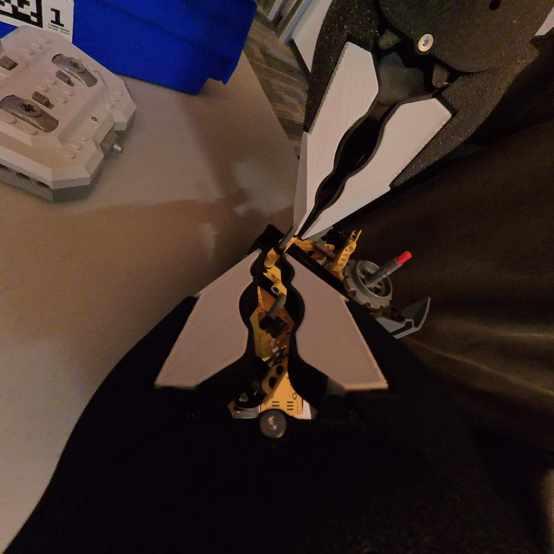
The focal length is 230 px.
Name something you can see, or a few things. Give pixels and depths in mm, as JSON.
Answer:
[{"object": "blue bin", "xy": [162, 39], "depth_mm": 188}, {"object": "red-tipped axle", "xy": [403, 258], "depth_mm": 141}, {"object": "beige table", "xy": [164, 239], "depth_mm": 186}, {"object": "grey toothed wheel", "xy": [368, 289], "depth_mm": 162}, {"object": "light grey studded block", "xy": [54, 120], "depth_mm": 128}]

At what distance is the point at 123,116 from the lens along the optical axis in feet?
0.530

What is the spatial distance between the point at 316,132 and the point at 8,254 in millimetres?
182

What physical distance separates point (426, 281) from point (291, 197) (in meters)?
0.203

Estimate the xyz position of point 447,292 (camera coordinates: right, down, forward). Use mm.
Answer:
(199, 18, 271)

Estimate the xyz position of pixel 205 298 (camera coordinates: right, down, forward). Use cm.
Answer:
(-2.9, 0.9, 9.5)

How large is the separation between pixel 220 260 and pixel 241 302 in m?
0.128

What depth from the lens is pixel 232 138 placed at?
276 mm

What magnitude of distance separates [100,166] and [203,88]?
0.637 feet

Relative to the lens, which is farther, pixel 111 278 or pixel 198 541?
pixel 111 278

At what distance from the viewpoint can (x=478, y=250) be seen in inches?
9.69

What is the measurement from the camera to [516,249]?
22.6 cm

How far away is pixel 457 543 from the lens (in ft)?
0.123

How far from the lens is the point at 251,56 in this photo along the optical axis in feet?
5.933

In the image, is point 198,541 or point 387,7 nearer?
point 198,541

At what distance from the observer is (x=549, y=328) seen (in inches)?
8.46

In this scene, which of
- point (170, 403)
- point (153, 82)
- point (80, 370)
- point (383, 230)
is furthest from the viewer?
point (383, 230)

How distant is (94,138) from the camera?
14.4 cm
